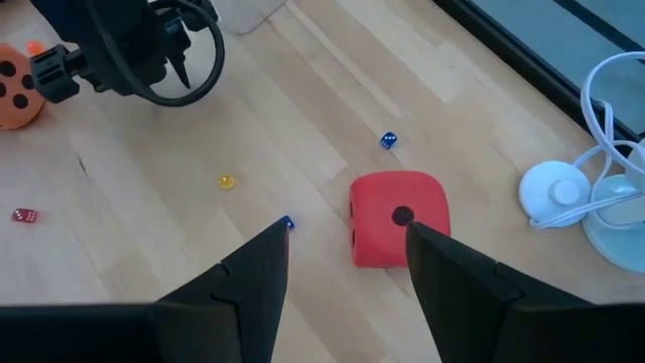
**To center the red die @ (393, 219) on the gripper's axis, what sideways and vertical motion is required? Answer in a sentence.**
To line the gripper up with the red die @ (393, 219) in its own frame, it should move 5.0 cm right and 7.0 cm down.

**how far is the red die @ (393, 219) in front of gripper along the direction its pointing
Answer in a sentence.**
The forward distance from the fingertips along the tool axis to the red die @ (393, 219) is 14.7 cm.

